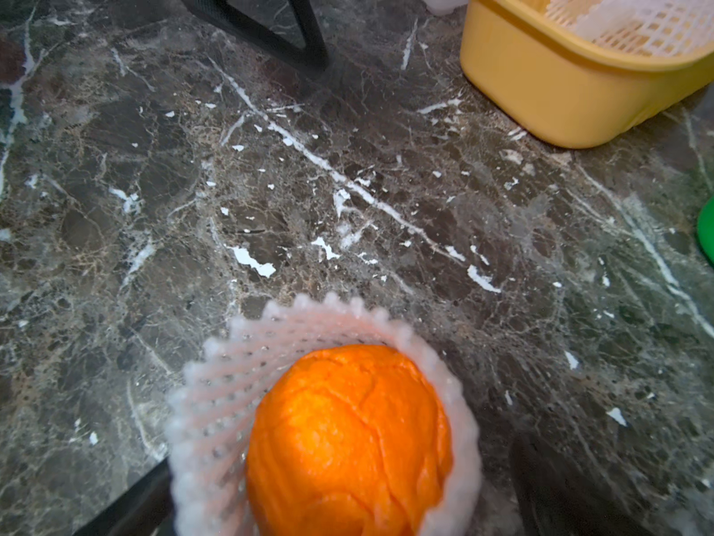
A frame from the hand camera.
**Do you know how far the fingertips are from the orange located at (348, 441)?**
0.8 inches

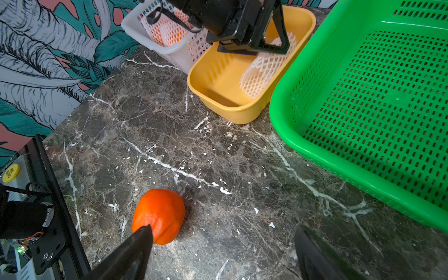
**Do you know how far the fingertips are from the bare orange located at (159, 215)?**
6.0 inches

